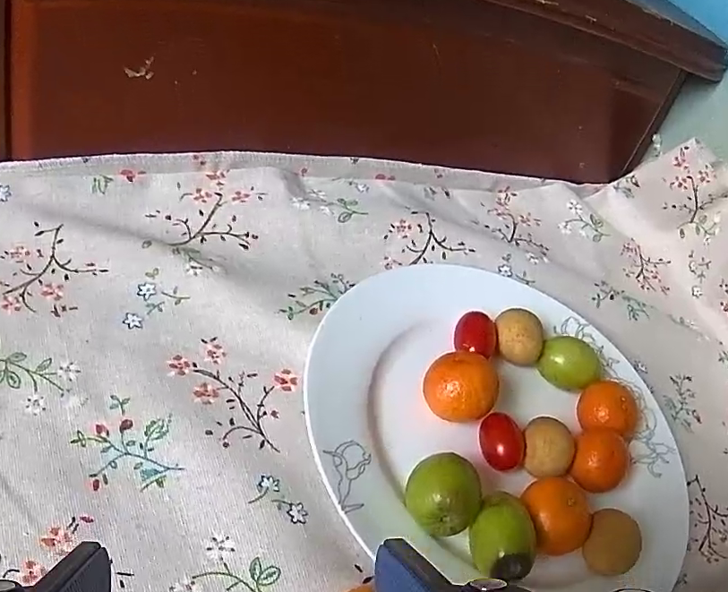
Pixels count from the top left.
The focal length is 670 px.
<question>Is pixel (434, 70) nearer than 300 mm to the camera or not? Answer yes or no.</question>
<answer>No</answer>
<question>Camera distance of pixel (253, 489) (millimeters)? No need to be exact.</question>
<answer>Looks like 240 mm.</answer>
<question>how far away is pixel (323, 545) from the camera in this shot
In millimeters, please. No need to be exact.</question>
<answer>About 234 mm from the camera.</answer>
<question>Taking 300 mm as the threshold, is pixel (85, 436) beyond it from the camera? Answer yes or no.</question>
<answer>No</answer>
<question>Need to know the nearer one: pixel (407, 249) or pixel (515, 234).</question>
<answer>pixel (407, 249)</answer>
<question>Give me the depth of pixel (149, 76). In millimeters, please. No need to be exact.</question>
<answer>Approximately 308 mm.</answer>
<question>Tell me how far it is between pixel (434, 70) and pixel (149, 76). In millimeters, please. No need to be exact.</question>
<answer>Close to 160 mm.</answer>
